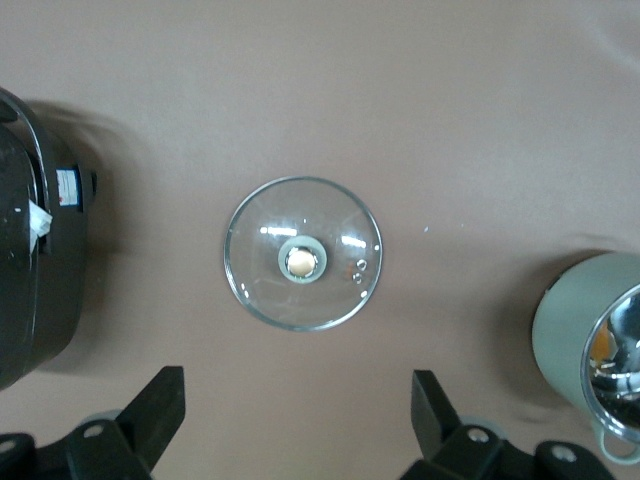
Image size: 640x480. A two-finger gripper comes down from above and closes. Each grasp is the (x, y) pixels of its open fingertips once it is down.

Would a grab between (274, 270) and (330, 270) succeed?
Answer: Yes

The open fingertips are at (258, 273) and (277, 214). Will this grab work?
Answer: No

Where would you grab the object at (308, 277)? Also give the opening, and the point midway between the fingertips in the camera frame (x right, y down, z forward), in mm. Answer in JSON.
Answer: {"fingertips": [[298, 228], [303, 289]], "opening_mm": 90, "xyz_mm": [-32, 22, 556]}

